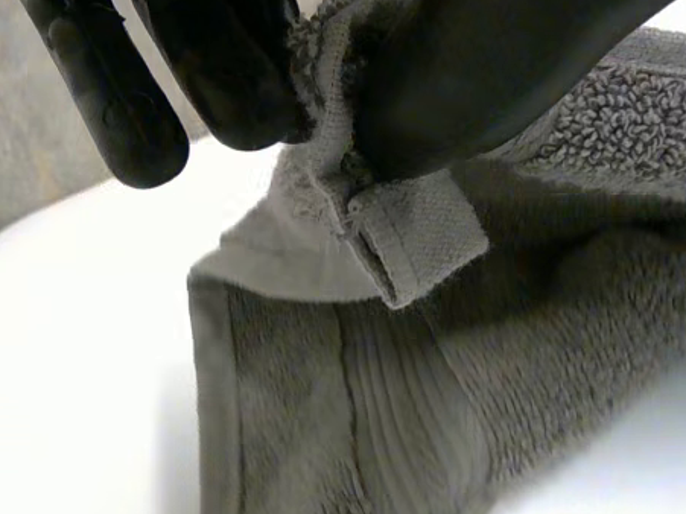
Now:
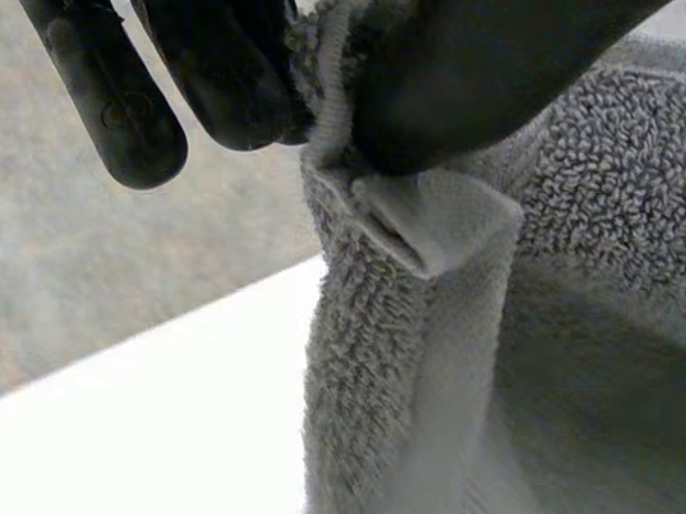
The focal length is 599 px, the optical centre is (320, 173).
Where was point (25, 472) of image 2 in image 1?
[62, 257]
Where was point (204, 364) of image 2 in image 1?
[225, 168]
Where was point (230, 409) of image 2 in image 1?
[247, 197]
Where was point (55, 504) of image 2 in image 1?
[88, 275]
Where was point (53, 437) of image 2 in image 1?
[87, 231]
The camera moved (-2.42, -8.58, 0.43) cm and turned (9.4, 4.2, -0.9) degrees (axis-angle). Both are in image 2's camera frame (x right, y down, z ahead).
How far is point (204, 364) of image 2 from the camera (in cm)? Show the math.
Same point in image 1: (225, 168)
Lens distortion: small
With the camera's turn undone = (225, 168) rotated by (-9.4, -4.2, 0.9) degrees = (177, 266)
Parallax in y = 266 - 364 = -98 px
Pixels from centre = 266 - 173 = 93 px
Depth = (focal length × move down - pixels from centre × move ahead) / parallax = (599 × (-8.58) - 93 × 0.43) / (-98) = (-5139.42 - 39.99) / (-98) = -5179.41 / (-98) = 52.9 cm
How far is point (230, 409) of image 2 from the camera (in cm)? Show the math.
Same point in image 1: (247, 197)
Lens distortion: small
With the camera's turn undone = (247, 197) rotated by (-9.4, -4.2, 0.9) degrees = (199, 296)
Parallax in y = 296 - 409 = -113 px
Pixels from centre = 296 - 173 = 123 px
Depth = (focal length × move down - pixels from centre × move ahead) / parallax = (599 × (-8.58) - 123 × 0.43) / (-113) = (-5139.42 - 52.89) / (-113) = -5192.31 / (-113) = 45.9 cm
